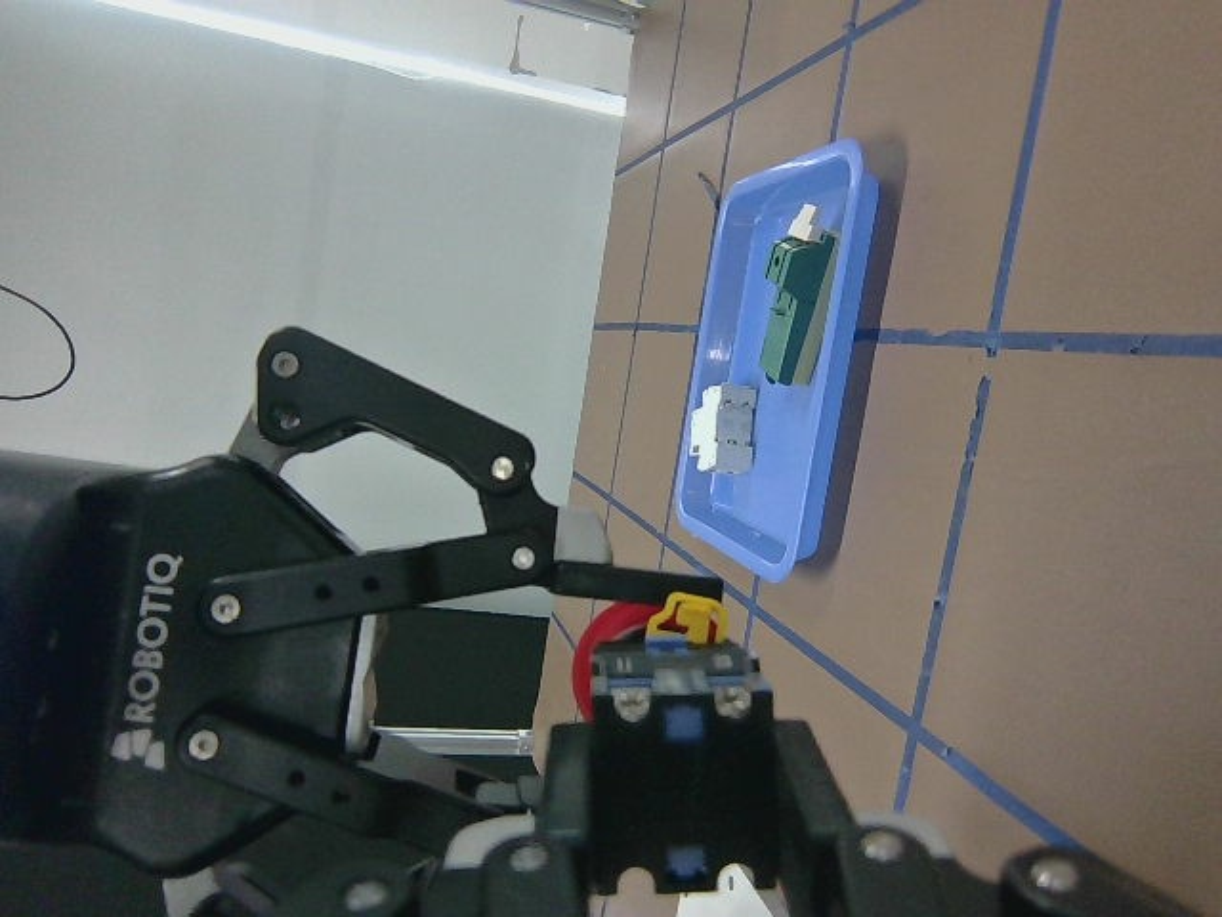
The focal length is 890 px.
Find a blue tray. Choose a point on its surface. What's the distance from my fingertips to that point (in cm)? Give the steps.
Where the fingertips would meet: at (680, 778), depth ≈ 16.0 cm
Blue tray: at (760, 516), depth ≈ 76.7 cm
Forward = object depth - fingertip depth = 76.7 - 16.0 = 60.7 cm
Right of the fingertips ≈ 11.4 cm
Down from the fingertips ≈ -0.7 cm
Total distance = sqrt(forward^2 + right^2 + down^2) = sqrt(60.7^2 + 11.4^2 + (-0.7)^2) = 61.8 cm
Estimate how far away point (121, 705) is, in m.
0.167
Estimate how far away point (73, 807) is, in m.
0.164
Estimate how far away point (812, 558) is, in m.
0.678
